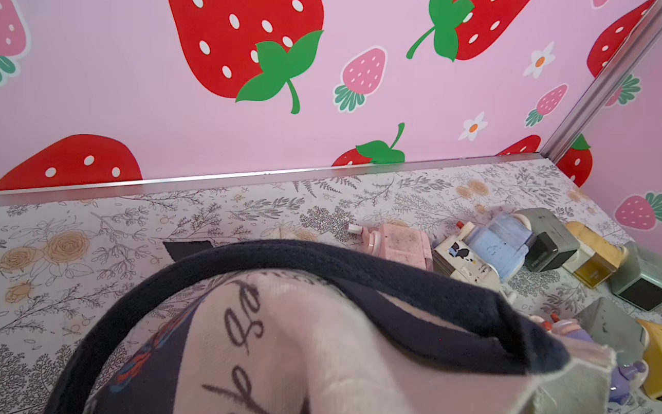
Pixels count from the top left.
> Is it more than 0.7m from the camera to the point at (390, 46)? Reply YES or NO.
NO.
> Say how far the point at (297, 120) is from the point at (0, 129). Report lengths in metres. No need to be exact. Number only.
0.33
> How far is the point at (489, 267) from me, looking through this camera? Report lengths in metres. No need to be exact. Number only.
0.42
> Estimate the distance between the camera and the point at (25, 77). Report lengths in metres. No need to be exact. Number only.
0.34
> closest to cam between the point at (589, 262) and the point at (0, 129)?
point at (0, 129)
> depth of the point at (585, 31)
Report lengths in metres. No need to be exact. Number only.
0.55
